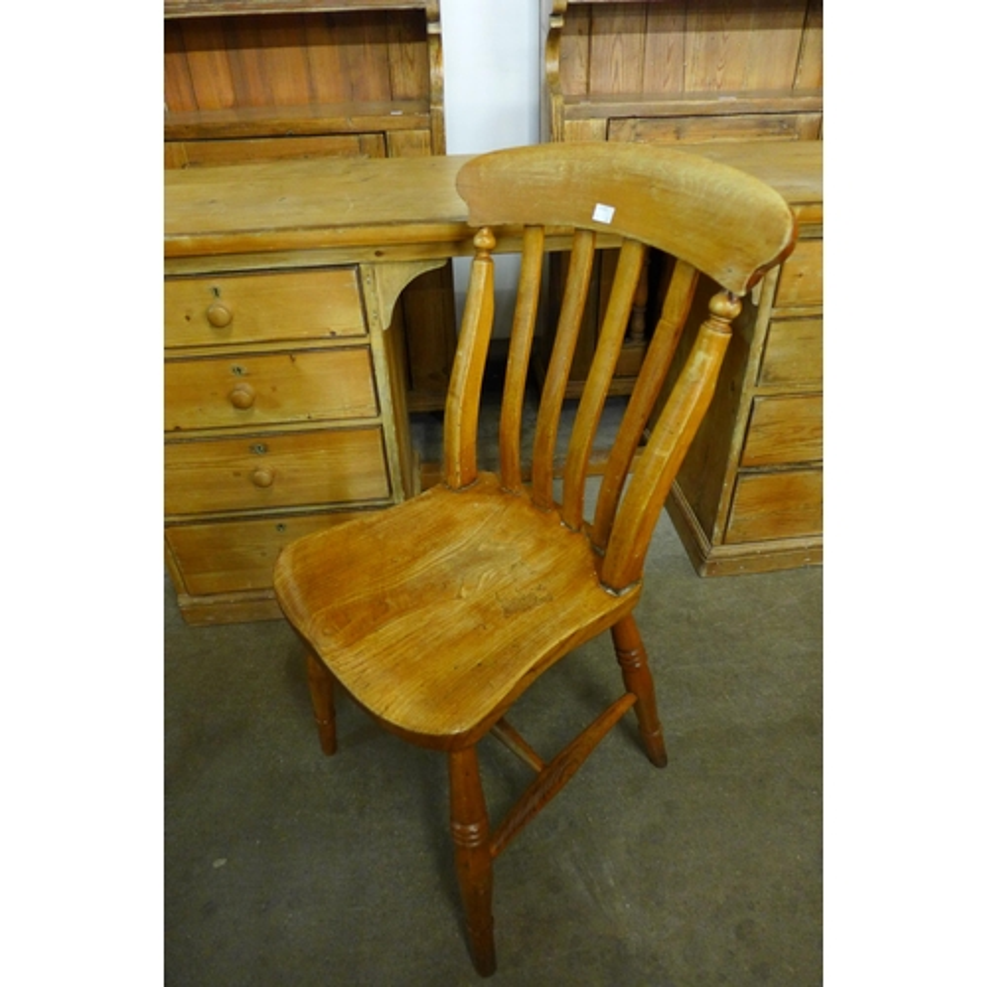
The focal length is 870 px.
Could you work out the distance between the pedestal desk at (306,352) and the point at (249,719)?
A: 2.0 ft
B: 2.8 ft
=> A
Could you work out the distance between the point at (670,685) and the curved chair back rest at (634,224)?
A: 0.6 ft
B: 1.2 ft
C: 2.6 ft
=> C
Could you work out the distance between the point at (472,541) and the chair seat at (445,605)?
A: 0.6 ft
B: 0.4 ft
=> B
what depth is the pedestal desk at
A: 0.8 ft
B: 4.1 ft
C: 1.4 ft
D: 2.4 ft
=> B
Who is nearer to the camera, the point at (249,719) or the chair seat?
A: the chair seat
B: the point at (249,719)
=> A
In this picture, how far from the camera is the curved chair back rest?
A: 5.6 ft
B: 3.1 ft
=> B
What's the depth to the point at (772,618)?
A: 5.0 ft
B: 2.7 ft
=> A
